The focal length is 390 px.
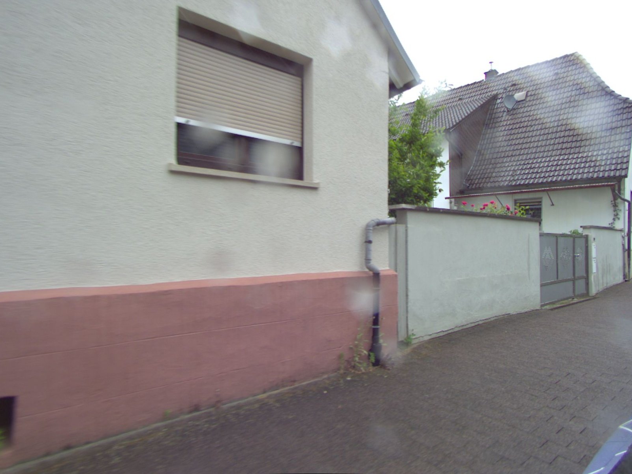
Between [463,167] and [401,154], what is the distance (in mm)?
10222

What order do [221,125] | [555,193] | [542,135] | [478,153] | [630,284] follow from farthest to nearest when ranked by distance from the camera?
1. [478,153]
2. [542,135]
3. [555,193]
4. [630,284]
5. [221,125]

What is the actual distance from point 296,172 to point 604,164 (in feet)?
44.3

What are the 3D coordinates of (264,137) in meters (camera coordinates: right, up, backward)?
(-0.53, 0.98, -3.98)

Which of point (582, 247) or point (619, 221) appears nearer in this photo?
point (582, 247)

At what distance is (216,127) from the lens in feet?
11.9

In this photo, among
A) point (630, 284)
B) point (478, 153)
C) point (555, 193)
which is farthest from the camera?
point (478, 153)

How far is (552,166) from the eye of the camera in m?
14.3

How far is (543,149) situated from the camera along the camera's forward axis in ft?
50.5

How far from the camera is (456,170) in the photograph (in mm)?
15848

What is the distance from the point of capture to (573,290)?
946 cm

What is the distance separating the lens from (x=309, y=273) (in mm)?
4074

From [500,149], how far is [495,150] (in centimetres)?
23

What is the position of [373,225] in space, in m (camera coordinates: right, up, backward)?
(0.71, 0.14, -4.79)

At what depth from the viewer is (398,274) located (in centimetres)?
485

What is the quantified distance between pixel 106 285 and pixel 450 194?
14.7 meters

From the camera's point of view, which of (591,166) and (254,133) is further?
(591,166)

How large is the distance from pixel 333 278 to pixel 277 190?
1069 mm

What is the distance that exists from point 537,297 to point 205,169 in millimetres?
7350

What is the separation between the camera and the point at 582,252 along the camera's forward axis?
10042 millimetres

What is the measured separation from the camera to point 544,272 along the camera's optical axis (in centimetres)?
844

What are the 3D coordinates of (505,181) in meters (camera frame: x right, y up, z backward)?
(7.29, 2.06, -15.10)
